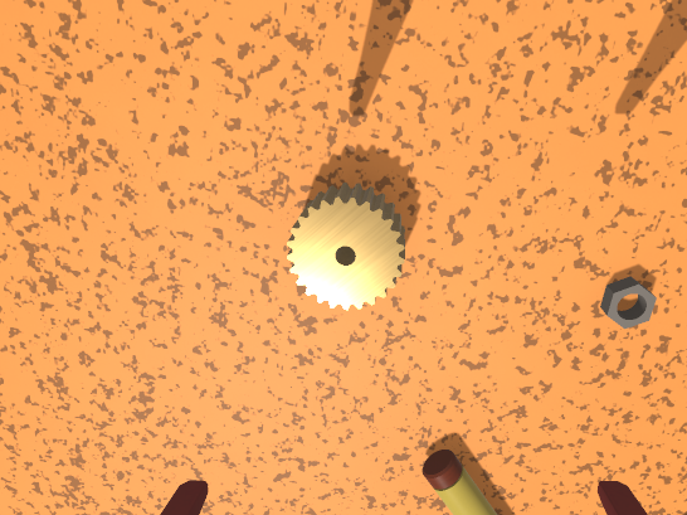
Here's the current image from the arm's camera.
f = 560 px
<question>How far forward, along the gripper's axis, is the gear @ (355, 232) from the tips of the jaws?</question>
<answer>8.7 centimetres</answer>
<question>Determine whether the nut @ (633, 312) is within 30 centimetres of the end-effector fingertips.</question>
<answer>yes</answer>
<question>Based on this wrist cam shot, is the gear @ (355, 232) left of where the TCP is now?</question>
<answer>yes</answer>
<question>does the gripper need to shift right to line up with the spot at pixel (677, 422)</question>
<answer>yes</answer>
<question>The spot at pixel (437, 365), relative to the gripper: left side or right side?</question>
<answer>right</answer>
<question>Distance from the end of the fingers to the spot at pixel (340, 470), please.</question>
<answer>14.6 centimetres</answer>
